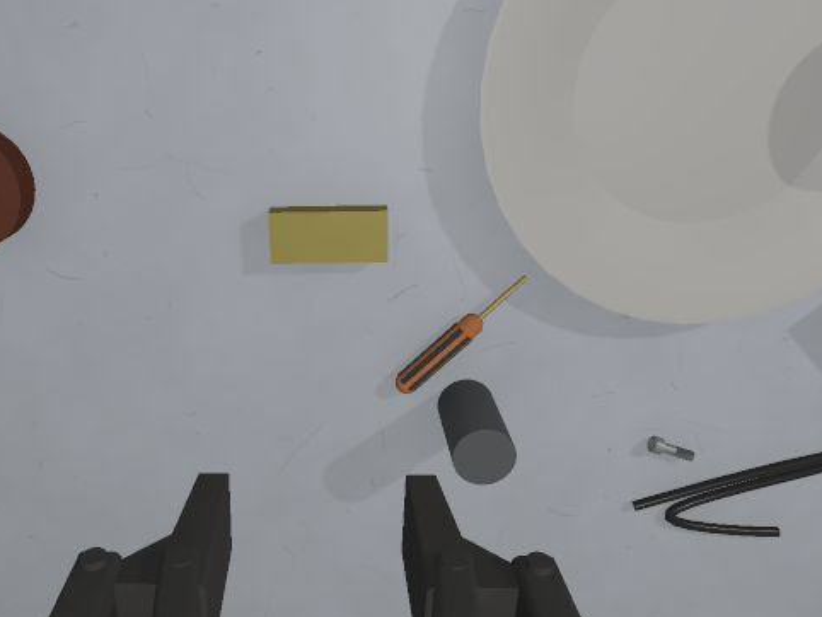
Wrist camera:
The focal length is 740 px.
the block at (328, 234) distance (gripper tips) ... 0.21 m
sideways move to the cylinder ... Right by 0.08 m
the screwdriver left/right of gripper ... Right
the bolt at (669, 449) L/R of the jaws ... Right
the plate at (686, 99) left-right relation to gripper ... Right
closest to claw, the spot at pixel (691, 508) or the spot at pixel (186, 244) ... The spot at pixel (186, 244)
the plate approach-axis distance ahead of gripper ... 0.22 m
